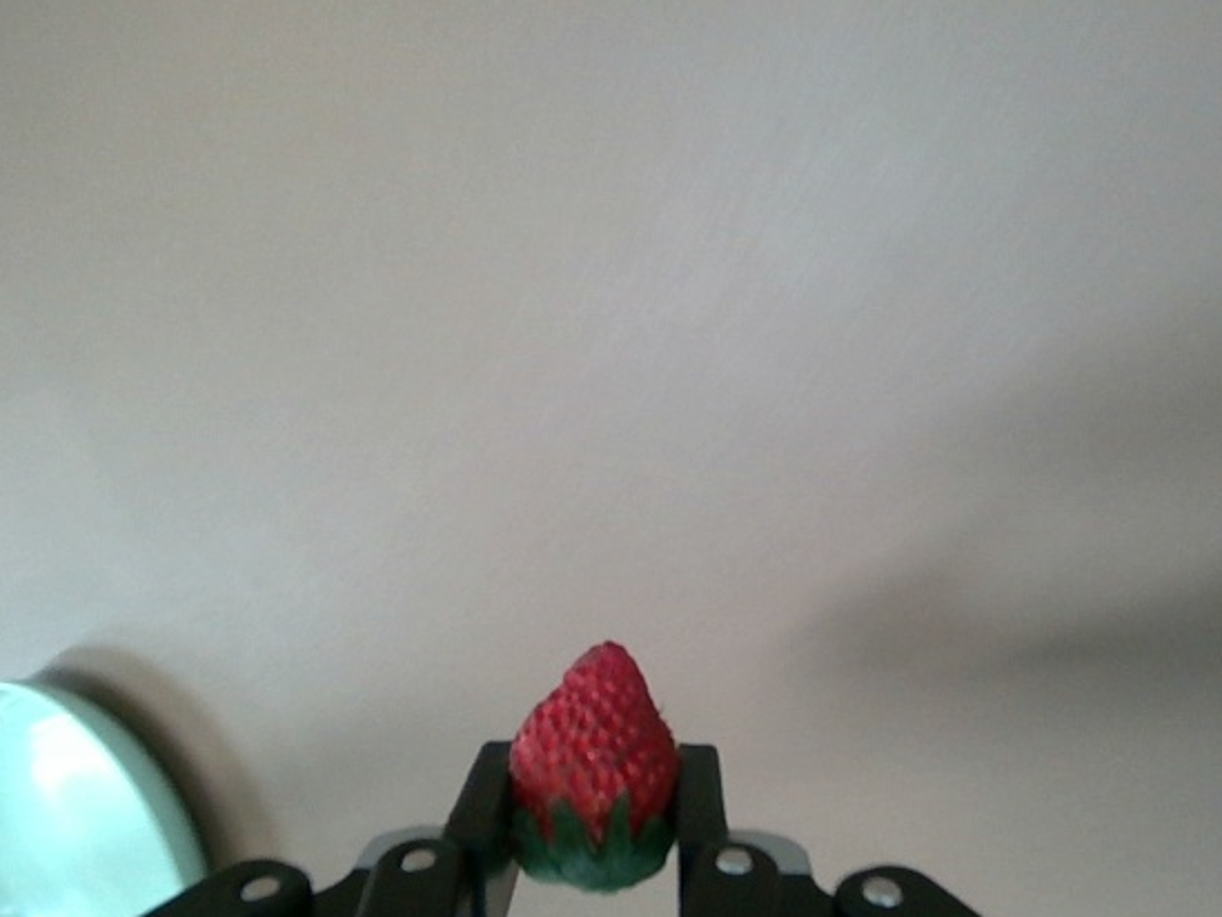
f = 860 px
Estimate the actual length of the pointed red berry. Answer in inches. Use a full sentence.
Lengthwise, the pointed red berry comes in at around 1.7 in.
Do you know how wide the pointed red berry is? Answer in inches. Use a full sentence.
A gripper closing on the pointed red berry needs an opening of about 1.1 in.
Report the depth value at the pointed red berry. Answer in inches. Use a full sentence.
Along the camera's viewing axis, the pointed red berry is 5.7 in out.
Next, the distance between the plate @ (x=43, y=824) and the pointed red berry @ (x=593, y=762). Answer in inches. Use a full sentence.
Measured point to point, the plate and the pointed red berry are 18.0 in apart.
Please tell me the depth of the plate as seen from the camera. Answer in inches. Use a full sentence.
Measured from the camera, the plate is 17.7 in away.
